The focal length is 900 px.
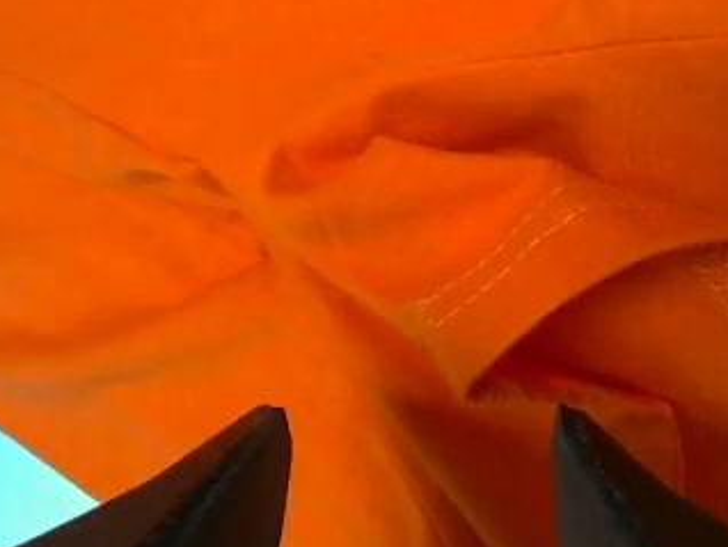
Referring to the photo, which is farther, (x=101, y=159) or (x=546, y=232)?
(x=101, y=159)

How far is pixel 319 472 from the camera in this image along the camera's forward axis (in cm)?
21.1

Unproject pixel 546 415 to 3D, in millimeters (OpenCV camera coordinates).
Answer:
(32, 25, 156)

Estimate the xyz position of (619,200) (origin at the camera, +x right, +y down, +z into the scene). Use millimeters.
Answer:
(39, -11, 134)

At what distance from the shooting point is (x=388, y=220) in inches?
6.13

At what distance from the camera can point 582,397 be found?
0.15 meters

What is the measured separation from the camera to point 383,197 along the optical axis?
0.15m

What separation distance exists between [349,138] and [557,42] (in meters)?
0.04

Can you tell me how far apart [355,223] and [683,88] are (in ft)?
0.19

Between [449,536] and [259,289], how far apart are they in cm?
7.0

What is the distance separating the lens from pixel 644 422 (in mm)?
151

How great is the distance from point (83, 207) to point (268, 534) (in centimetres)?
13.0

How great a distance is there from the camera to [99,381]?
9.58 inches

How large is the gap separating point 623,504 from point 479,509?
0.07 m

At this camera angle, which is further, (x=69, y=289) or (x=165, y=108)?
(x=69, y=289)

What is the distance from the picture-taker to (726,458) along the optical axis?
150 millimetres

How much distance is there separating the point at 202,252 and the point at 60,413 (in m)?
0.08

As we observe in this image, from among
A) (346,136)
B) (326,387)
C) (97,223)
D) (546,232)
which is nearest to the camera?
(546,232)

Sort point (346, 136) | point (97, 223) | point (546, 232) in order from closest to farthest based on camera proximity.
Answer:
point (546, 232) → point (346, 136) → point (97, 223)

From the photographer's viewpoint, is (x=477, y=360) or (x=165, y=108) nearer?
(x=477, y=360)

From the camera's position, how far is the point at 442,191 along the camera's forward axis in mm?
150

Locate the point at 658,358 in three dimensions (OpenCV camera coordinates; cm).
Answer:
(5.0, 1.4, 14.9)

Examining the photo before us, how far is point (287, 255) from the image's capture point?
6.91 inches
